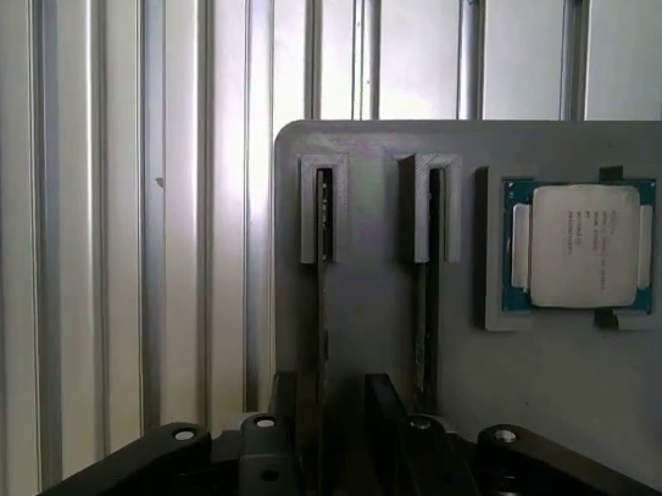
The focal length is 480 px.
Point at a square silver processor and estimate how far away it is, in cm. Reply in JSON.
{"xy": [583, 246], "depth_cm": 16.2}
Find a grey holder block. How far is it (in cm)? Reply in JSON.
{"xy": [376, 312], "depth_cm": 17.6}
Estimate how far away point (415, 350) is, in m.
0.177
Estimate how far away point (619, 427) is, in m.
0.181
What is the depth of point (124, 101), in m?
0.179
